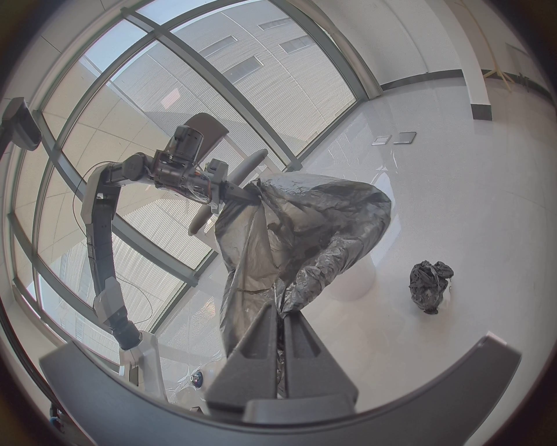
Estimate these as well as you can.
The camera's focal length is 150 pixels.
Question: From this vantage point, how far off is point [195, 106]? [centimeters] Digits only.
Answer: 98.9

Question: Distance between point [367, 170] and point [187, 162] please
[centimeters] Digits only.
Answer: 82.6

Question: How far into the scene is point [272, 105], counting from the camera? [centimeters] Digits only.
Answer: 122.2

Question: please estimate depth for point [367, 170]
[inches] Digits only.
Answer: 28.0

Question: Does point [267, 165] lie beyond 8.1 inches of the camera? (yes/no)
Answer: Yes.

